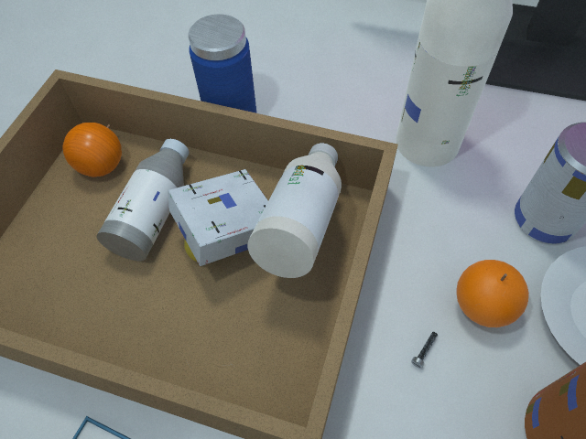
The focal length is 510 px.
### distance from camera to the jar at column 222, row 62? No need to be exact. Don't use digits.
fifty-two centimetres

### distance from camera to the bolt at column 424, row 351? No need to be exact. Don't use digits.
forty-seven centimetres

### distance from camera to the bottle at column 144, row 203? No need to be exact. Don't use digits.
fifty-one centimetres

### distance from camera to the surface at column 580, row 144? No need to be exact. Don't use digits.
forty-five centimetres

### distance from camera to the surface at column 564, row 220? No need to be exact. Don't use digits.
fifty centimetres

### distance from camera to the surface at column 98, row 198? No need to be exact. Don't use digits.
fifty-eight centimetres

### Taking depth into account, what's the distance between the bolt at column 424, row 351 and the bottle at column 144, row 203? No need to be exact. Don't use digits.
thirty-one centimetres

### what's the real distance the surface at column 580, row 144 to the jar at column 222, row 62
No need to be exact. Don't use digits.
thirty-five centimetres

